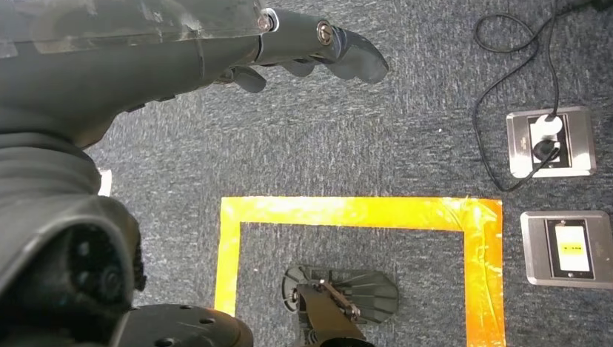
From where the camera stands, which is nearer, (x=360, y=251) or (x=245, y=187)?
(x=360, y=251)

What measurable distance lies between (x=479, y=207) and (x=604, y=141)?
0.220 meters

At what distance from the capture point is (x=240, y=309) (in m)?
0.760

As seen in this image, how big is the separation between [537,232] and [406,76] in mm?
379

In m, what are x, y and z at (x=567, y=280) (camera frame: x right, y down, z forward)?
(0.426, 0.175, 0.518)

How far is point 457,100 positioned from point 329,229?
1.210 ft

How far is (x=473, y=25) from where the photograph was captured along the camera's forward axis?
63.1cm

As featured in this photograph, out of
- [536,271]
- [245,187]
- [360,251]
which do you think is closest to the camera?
[536,271]

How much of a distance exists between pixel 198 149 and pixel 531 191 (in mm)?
776

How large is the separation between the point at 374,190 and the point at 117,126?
874mm

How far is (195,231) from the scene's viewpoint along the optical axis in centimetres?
84.8

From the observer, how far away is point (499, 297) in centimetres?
55.2

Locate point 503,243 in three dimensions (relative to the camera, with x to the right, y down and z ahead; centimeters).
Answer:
(34.8, 12.4, 56.0)

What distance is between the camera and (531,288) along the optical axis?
0.536m

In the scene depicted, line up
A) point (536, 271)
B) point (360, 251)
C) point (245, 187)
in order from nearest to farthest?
point (536, 271), point (360, 251), point (245, 187)

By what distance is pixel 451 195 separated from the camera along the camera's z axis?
0.604m

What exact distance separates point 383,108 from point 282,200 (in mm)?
308

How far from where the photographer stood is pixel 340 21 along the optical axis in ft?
2.472

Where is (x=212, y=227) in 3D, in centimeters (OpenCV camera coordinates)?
(-24.4, 14.0, 82.6)

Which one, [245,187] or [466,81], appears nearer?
[466,81]

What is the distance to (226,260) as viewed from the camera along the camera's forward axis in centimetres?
79.4

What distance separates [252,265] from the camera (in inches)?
29.99

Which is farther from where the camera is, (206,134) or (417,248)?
(206,134)
